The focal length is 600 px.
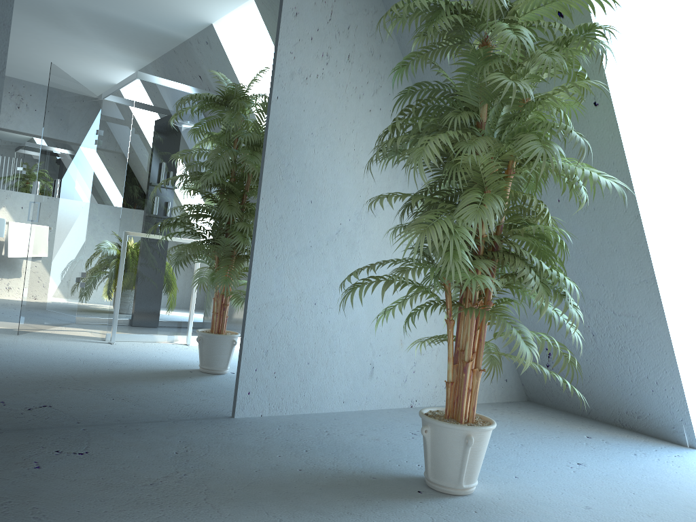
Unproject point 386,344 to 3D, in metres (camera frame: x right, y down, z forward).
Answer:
(0.22, 0.47, 3.39)

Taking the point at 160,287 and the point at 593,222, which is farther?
the point at 593,222

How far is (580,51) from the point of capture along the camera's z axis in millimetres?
2038

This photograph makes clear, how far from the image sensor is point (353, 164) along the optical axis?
318 cm

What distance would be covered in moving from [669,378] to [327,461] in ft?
6.40

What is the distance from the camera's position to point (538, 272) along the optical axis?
2051 millimetres

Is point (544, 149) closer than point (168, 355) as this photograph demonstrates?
Yes

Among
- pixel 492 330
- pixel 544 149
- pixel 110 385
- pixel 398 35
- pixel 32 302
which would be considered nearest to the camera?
pixel 544 149

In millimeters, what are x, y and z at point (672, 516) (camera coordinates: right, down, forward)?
(1181, 929, 2193)

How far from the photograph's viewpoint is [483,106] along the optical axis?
223 cm

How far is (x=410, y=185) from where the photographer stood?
3432mm

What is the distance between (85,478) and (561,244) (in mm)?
1822

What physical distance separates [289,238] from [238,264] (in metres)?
0.30

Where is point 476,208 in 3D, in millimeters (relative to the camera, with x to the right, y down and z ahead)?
(415, -171, 1951)

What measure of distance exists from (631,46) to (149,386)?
8.50ft

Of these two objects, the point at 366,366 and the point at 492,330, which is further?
the point at 492,330

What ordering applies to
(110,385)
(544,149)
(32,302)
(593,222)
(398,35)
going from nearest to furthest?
(544,149) → (32,302) → (110,385) → (593,222) → (398,35)

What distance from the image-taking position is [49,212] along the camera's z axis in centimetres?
235

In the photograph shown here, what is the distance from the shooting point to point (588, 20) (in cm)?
249

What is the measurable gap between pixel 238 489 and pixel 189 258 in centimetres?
110

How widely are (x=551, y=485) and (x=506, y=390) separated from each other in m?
1.68

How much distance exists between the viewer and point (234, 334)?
2846 mm

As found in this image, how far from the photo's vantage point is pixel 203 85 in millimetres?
2689
